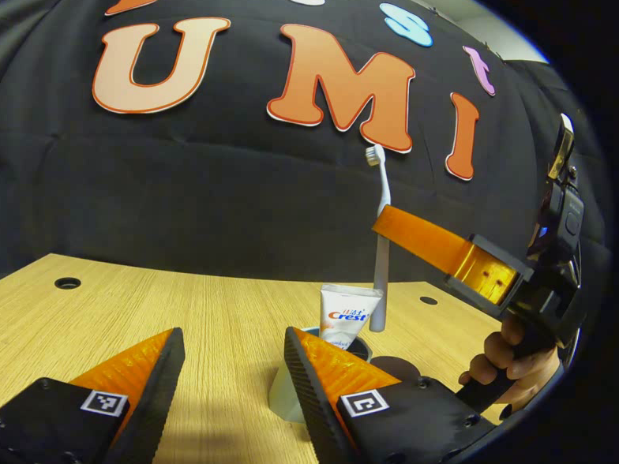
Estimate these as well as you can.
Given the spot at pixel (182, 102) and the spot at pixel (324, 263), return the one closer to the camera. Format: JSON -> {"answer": "spot at pixel (182, 102)"}
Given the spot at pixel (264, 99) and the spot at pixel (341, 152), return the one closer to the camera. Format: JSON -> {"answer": "spot at pixel (264, 99)"}
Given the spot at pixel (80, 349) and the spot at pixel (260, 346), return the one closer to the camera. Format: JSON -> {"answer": "spot at pixel (80, 349)"}
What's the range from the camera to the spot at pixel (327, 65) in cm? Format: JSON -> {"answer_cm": 48.6}
